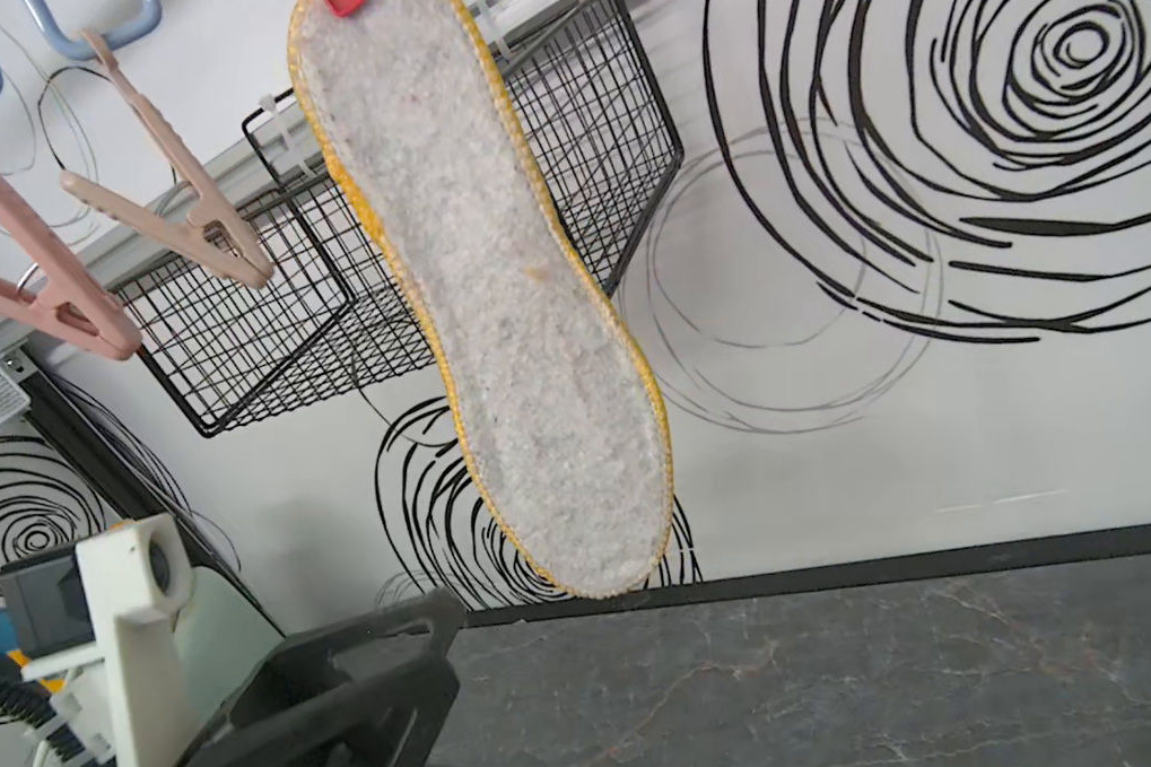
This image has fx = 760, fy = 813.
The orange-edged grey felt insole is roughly 56 mm across.
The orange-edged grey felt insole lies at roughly 238 mm from the camera.
